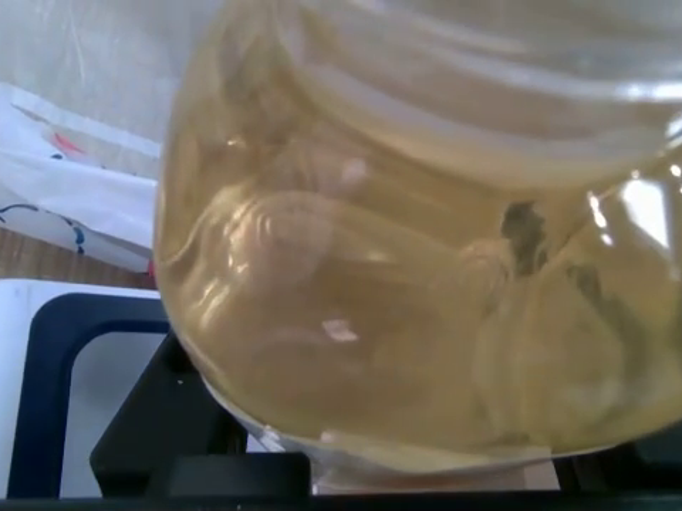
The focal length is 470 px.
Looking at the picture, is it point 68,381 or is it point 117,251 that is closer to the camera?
point 68,381

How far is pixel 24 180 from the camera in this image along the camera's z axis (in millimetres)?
139

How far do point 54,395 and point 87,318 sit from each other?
2.2cm

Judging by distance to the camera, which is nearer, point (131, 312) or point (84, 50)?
point (131, 312)

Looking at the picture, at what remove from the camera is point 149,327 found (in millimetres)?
147

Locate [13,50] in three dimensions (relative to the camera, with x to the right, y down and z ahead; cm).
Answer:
(-14.8, -9.3, 20.7)

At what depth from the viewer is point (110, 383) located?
0.136m

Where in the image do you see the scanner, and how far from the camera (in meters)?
(44, 412), 0.123 meters

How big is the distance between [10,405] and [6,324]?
0.022m

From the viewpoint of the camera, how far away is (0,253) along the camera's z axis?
17.6cm

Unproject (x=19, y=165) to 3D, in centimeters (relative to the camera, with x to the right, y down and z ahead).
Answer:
(-9.7, -2.7, 13.8)

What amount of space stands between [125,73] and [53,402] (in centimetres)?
18.4

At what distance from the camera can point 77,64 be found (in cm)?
22.6

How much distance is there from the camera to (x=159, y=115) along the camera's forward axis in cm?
24.9

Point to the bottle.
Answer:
(458, 270)

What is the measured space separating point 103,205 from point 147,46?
5.94 inches

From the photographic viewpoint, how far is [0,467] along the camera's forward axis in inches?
4.50

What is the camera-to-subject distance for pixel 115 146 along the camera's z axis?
0.222 meters
